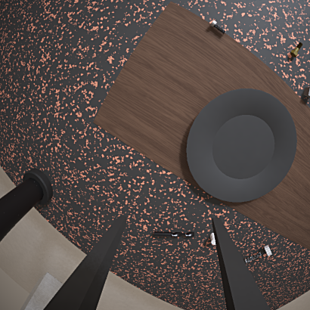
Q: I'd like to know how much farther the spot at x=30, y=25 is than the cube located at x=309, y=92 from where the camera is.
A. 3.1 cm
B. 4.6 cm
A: B
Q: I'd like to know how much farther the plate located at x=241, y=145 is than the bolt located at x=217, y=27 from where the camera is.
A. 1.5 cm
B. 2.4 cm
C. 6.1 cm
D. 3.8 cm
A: C
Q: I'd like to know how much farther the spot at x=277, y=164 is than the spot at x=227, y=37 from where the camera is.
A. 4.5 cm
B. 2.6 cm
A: A
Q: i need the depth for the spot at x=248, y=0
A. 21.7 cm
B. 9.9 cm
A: A
